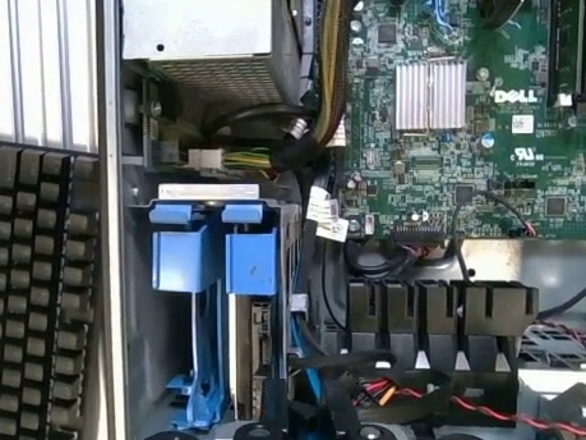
Comparing point (x=164, y=118) with point (x=56, y=137), the nearer to the camera is point (x=164, y=118).
From where the picture was taken, point (x=198, y=308) is about 247mm away.
Of point (x=28, y=152) and point (x=185, y=178), the lower depth value goes to point (x=185, y=178).
